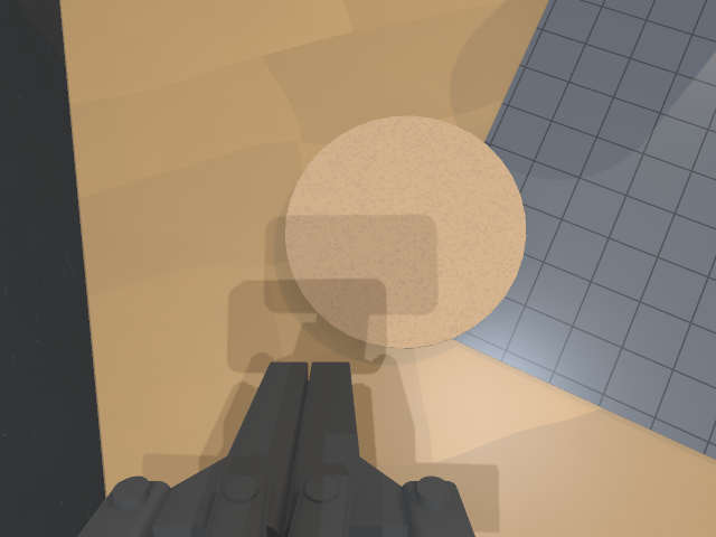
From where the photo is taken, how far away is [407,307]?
20.4 centimetres

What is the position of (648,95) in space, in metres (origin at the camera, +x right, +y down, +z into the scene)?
(0.123, -0.073, 0.213)

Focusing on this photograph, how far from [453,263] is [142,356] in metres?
0.139

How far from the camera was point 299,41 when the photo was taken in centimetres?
23.9

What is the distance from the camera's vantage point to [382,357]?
20.7cm

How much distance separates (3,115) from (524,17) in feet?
1.246

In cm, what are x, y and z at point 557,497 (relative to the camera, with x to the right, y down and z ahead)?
(7.5, 8.6, 18.9)

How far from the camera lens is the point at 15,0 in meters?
0.431

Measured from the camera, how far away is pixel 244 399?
8.27 inches

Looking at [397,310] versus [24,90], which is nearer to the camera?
[397,310]

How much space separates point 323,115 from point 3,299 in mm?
270

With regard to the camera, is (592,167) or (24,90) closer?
(592,167)

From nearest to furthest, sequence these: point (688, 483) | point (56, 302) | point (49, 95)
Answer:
1. point (688, 483)
2. point (56, 302)
3. point (49, 95)

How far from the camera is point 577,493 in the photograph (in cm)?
18.9

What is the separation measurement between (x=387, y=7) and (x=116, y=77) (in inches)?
5.33

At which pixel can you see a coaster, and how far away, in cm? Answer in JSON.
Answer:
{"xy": [405, 232], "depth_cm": 21.0}

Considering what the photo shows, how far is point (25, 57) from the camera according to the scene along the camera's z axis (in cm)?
42.7

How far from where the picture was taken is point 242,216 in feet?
0.740
